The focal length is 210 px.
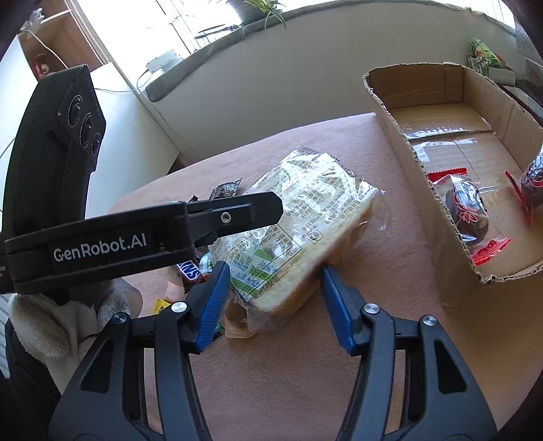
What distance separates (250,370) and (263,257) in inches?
3.49

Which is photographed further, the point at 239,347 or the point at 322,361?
the point at 239,347

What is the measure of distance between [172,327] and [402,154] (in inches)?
7.34

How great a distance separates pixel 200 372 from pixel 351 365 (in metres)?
0.120

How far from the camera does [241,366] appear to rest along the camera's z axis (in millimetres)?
124

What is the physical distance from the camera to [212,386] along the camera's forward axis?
11.9 centimetres

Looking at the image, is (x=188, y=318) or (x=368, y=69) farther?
(x=368, y=69)

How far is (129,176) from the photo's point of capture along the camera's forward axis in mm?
564

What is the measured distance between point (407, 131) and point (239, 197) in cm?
20.7

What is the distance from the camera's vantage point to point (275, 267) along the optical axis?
11.3 cm

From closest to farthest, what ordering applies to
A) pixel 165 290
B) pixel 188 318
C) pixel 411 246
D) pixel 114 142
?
pixel 188 318 < pixel 411 246 < pixel 165 290 < pixel 114 142

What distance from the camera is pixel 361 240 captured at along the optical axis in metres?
0.150

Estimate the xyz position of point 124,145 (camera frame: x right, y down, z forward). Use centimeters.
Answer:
(-49.6, -23.0, 54.4)

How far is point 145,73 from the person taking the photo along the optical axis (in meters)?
0.534

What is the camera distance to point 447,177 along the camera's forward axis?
0.108 metres

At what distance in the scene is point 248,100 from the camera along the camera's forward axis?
1.956 ft

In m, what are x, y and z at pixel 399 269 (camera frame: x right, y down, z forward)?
(0.089, 0.039, 0.124)

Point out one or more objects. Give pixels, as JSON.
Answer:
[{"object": "white knitted glove", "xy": [50, 322]}]
